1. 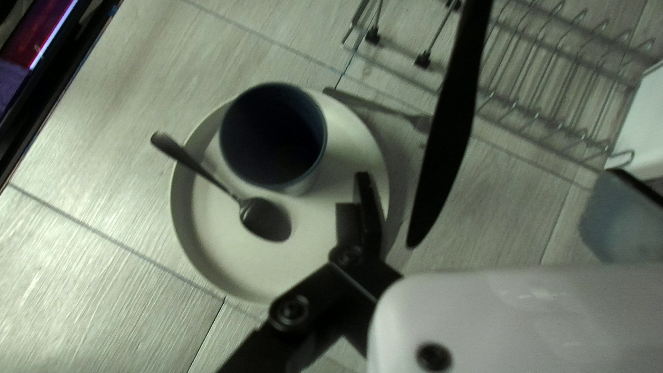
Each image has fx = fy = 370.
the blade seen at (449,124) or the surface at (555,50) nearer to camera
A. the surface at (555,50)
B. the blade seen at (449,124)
B

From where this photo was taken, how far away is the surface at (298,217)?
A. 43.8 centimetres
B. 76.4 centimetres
A

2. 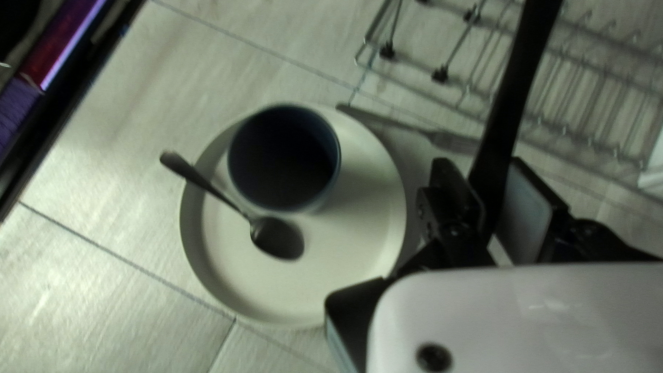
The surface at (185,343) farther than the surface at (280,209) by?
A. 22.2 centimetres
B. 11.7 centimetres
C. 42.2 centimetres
B

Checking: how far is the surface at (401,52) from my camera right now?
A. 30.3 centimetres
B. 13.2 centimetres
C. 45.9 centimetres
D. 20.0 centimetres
C

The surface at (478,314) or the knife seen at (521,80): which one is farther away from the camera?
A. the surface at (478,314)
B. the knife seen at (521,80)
B

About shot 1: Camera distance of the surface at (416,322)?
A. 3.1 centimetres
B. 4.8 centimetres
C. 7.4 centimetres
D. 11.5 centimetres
C

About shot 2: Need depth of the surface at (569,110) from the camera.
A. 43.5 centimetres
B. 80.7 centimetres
A

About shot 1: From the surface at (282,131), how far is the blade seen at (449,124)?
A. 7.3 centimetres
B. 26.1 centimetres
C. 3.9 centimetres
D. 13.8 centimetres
B

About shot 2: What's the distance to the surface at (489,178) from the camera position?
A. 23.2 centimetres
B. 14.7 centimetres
B

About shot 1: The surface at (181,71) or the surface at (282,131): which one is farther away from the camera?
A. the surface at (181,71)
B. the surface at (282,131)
A

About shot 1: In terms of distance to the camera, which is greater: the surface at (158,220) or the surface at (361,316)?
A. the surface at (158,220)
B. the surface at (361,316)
A

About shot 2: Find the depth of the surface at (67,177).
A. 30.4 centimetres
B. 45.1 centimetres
B

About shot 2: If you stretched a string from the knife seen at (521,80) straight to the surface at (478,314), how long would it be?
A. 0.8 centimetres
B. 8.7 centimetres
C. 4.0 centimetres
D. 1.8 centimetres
B

